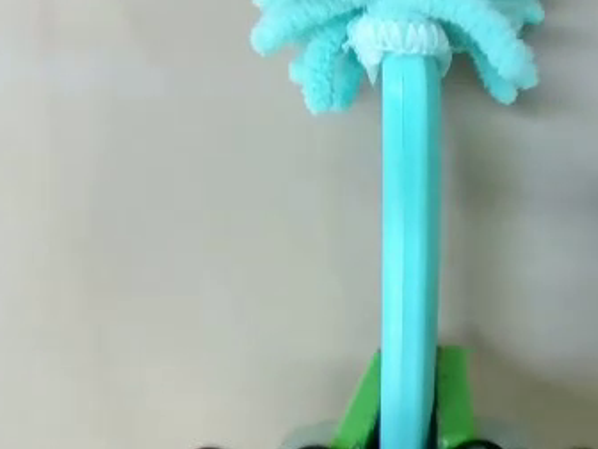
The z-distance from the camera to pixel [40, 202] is twenty-nine centimetres.
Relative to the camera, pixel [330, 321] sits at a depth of twenty-one centimetres.
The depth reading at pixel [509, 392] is eighteen centimetres.
